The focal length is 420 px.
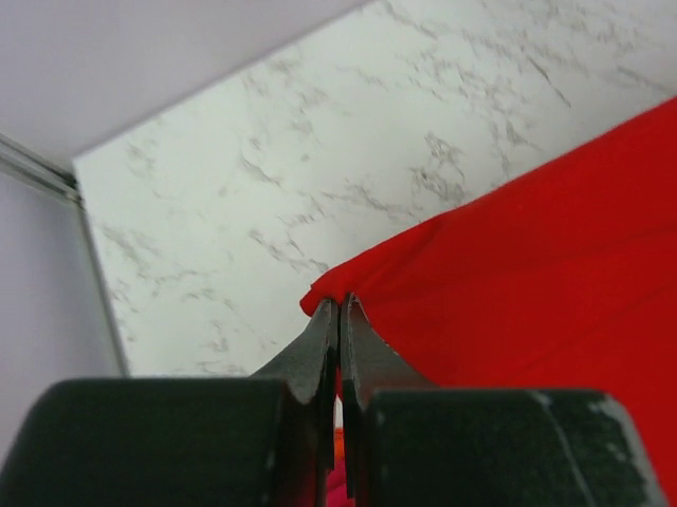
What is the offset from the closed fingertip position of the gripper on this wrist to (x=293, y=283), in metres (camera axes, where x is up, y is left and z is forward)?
(-0.014, 0.055, 0.316)

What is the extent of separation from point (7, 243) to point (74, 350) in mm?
139

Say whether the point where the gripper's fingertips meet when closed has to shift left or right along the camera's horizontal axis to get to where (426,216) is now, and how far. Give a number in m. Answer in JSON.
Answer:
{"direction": "right", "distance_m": 0.093}

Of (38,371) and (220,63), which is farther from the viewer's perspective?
(220,63)

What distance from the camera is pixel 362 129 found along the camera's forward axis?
50.6 centimetres

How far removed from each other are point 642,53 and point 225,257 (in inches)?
21.12

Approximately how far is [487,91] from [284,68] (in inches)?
10.41

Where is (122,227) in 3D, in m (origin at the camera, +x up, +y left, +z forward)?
(0.035, 0.284, 0.526)

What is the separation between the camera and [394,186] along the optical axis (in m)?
0.478

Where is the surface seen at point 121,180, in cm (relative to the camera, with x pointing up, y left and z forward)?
(10.0, 29.7, 54.7)

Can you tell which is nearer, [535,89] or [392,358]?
[392,358]

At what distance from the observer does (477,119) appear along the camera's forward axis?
19.03 inches

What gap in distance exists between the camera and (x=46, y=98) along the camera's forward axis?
1.582ft

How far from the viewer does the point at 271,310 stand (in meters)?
0.462

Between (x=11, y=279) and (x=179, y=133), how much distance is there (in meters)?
0.259

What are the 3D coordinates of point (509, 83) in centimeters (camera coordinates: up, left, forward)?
(20.4, -19.6, 48.9)

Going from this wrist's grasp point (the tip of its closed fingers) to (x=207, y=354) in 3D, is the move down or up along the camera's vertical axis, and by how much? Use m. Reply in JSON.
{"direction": "down", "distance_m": 0.092}

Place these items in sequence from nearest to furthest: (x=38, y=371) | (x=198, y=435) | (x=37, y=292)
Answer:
(x=198, y=435), (x=38, y=371), (x=37, y=292)

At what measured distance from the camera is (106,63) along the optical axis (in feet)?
1.571

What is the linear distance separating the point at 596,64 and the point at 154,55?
522 mm

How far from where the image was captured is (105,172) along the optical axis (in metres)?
0.555

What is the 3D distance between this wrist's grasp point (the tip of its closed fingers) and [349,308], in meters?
0.018

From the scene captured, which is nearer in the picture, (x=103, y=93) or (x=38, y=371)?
(x=38, y=371)

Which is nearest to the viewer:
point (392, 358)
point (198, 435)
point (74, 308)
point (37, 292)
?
point (198, 435)

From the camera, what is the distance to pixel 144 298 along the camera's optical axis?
49.2 cm

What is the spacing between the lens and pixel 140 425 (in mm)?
32
